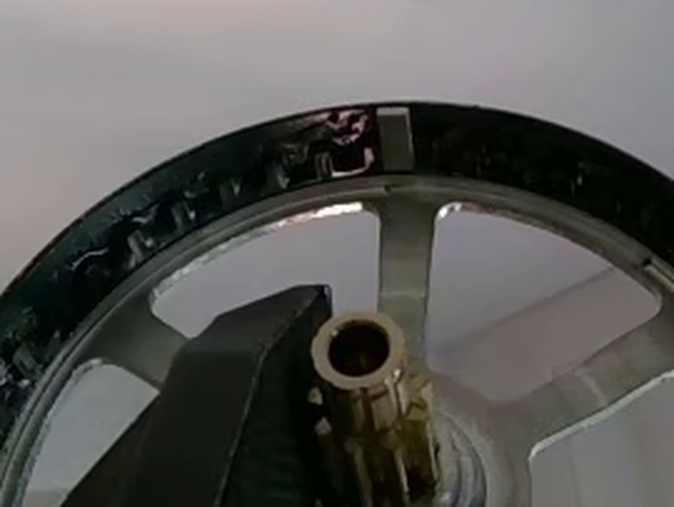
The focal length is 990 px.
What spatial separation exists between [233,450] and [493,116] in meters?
0.044

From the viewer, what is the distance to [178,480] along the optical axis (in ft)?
0.233

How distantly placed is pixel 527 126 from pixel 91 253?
0.045 m

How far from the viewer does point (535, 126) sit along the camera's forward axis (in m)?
0.098

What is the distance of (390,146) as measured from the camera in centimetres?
9.4

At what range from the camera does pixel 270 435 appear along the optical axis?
0.267 feet

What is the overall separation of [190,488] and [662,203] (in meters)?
0.051

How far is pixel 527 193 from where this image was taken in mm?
93

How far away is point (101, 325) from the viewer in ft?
0.326

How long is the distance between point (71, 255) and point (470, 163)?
0.041 m

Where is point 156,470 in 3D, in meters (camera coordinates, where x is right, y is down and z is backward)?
(-0.013, 0.016, -0.073)

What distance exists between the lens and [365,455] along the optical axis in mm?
90

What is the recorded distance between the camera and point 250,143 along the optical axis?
0.322ft

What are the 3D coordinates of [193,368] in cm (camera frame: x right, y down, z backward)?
(-1.2, 1.0, -8.6)

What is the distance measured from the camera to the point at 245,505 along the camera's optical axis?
72 millimetres

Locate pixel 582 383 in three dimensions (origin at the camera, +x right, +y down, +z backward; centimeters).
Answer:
(2.5, 1.3, -9.9)
